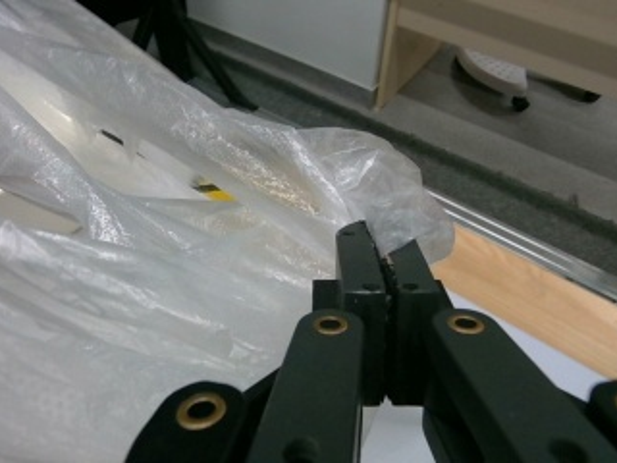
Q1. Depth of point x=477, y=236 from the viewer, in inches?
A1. 17.8 inches.

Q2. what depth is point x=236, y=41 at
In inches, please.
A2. 68.8 inches.

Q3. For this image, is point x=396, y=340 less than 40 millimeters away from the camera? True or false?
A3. False.

